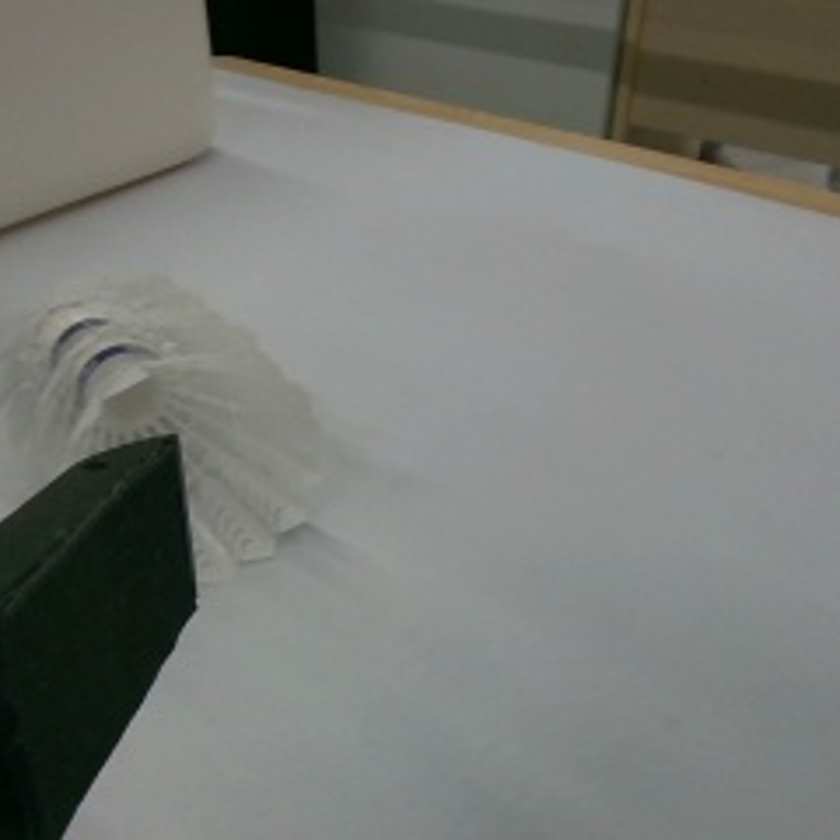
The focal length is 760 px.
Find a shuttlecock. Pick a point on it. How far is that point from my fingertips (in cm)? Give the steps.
Where the fingertips would meet: at (517, 463), depth ≈ 11.2 cm
Shuttlecock: at (152, 411), depth ≈ 19.2 cm
Forward = object depth − fingertip depth = 19.2 − 11.2 = 8.0 cm
Right of the fingertips ≈ -8.6 cm
Down from the fingertips ≈ -0.8 cm
Straight-line distance = √(forward² + right² + down²) = √(8.0² + (-8.6)² + (-0.8)²) = 11.8 cm
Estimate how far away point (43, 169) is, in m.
0.350
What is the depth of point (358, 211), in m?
0.379
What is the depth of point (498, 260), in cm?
34.1
